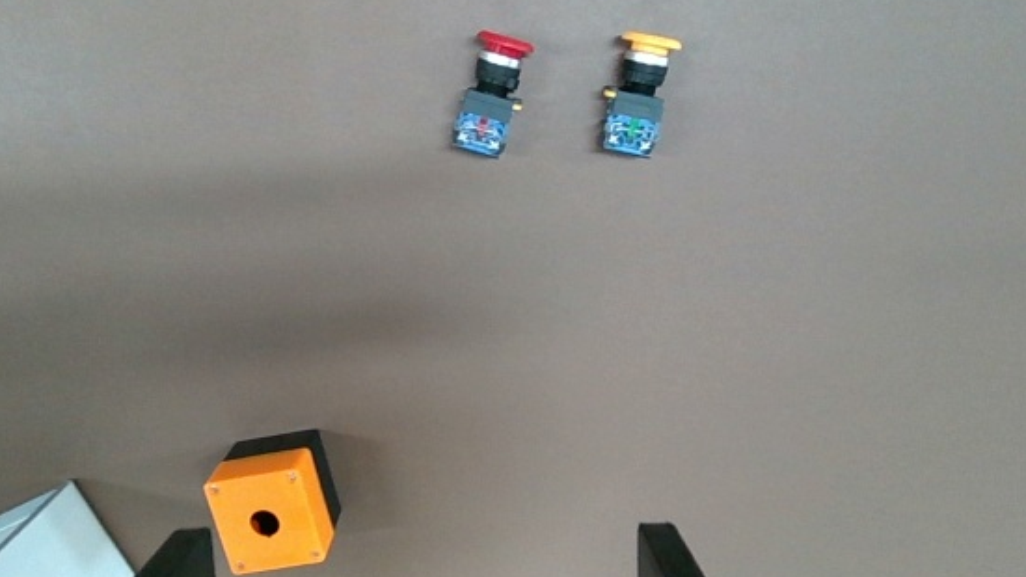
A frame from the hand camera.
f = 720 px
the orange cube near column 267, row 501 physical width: 0.09 meters.
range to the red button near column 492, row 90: 0.47 meters.
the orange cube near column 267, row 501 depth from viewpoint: 0.51 meters.
